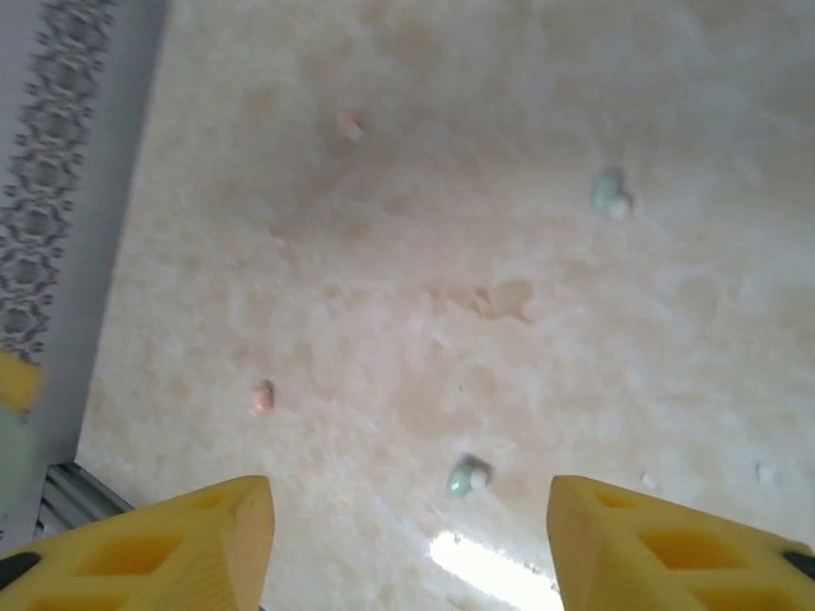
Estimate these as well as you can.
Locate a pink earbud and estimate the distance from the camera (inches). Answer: 348,125, 15.7 inches
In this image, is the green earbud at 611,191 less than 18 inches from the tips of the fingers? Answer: yes
